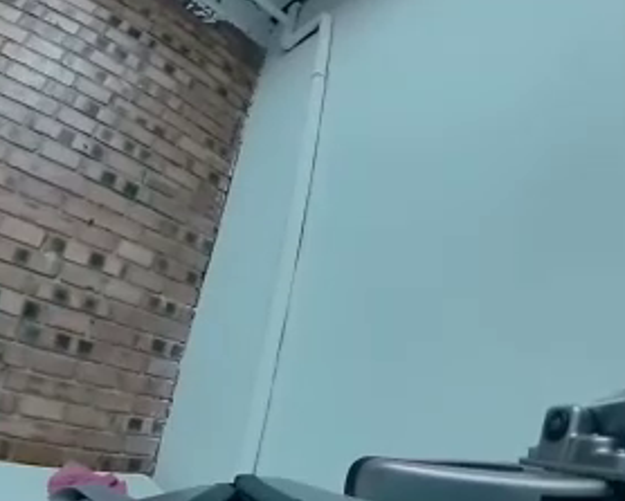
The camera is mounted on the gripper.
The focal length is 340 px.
what's the real distance pixel <309, 295> to pixel <79, 97> Answer: Measured in 3D, the distance from pixel <309, 295> to pixel <79, 97> is 85.6 cm.
Guess how far pixel <309, 295> is from the lens. Answer: Pixel <309, 295> appears at a camera distance of 72.8 cm.
Tell which is farther away: pixel <43, 254> or pixel <34, 481>. Answer: Between pixel <43, 254> and pixel <34, 481>, the more distant from the lens is pixel <43, 254>.
Which is further off, pixel <79, 97> or pixel <21, 412>? Answer: Of pixel <79, 97> and pixel <21, 412>, the one sitting further away is pixel <79, 97>.
Report the depth value at pixel <311, 284>. Answer: From the lens, pixel <311, 284> is about 74.0 cm away.
